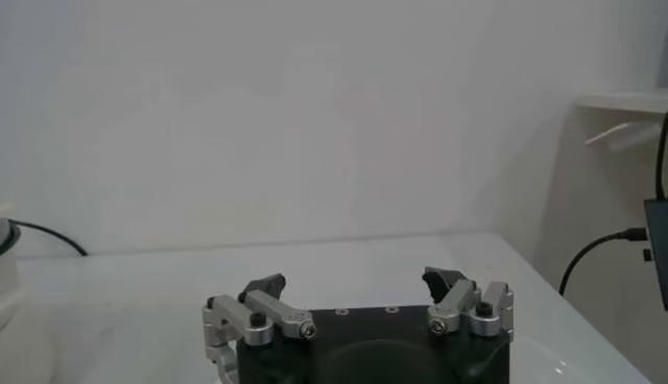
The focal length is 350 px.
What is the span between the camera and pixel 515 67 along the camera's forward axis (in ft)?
1.658

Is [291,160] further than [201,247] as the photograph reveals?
No

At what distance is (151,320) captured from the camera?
1.374ft

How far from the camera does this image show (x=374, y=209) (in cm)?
58.5

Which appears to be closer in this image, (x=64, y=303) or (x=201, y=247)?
(x=64, y=303)

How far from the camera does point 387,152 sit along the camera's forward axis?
552mm

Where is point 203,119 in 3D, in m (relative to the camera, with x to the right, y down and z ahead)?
(-0.210, -0.124, 0.536)

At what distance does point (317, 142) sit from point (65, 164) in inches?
16.44

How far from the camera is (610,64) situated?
0.501 m

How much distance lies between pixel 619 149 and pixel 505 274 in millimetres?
252

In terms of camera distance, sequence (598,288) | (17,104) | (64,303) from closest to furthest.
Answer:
(64,303) → (17,104) → (598,288)

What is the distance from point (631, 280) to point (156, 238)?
2.719ft

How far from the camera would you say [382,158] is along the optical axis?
55.5cm

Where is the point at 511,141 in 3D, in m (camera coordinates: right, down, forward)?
(0.277, -0.091, 0.542)

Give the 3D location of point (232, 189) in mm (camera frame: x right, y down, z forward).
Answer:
(-175, -16, 575)

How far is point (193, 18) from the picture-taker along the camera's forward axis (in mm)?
487

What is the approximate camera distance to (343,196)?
57.8 cm

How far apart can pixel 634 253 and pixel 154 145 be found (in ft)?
2.645

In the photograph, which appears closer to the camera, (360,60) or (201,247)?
(360,60)

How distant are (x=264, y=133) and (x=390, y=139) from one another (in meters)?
0.200

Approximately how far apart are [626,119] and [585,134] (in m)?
0.070

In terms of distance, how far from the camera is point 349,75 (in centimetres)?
51.3

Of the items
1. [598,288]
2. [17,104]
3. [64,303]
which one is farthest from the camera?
[598,288]
